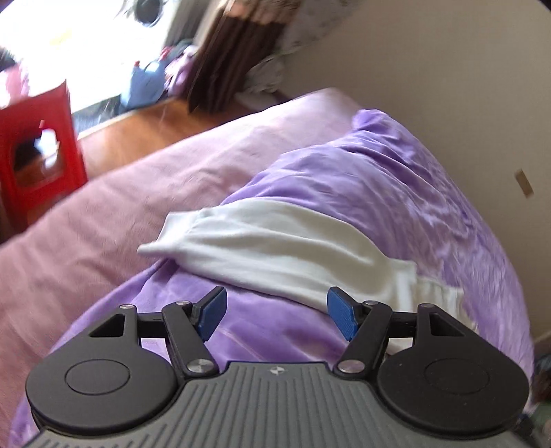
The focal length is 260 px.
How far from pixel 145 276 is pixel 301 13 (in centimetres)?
171.1

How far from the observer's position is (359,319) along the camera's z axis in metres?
0.097

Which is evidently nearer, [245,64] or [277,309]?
[277,309]

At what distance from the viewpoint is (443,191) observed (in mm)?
870

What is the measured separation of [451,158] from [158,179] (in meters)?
1.909

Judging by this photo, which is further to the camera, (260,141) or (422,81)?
(422,81)

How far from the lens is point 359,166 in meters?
0.449

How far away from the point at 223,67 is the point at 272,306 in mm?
1354

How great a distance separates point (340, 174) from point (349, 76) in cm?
154.5

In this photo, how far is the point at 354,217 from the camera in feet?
1.158

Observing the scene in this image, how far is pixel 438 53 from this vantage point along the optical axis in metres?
1.151

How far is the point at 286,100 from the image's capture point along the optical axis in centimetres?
172.3

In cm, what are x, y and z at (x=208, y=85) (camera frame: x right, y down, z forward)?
(-37.8, -78.7, 121.1)

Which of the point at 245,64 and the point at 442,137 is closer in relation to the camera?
the point at 245,64

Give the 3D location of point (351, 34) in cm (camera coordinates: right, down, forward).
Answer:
(50.6, -133.5, 132.8)

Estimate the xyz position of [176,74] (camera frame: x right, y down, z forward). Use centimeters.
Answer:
(-58.0, -89.6, 120.6)

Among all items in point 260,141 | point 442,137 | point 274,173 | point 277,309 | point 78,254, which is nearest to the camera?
point 277,309

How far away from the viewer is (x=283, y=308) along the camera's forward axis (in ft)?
0.681

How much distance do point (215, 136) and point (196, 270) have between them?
374 mm

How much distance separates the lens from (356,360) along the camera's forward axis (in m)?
0.062

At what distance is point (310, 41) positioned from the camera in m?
1.393

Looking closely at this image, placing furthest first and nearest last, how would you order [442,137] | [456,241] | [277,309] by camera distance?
[442,137] → [456,241] → [277,309]

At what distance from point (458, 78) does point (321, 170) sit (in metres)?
1.679
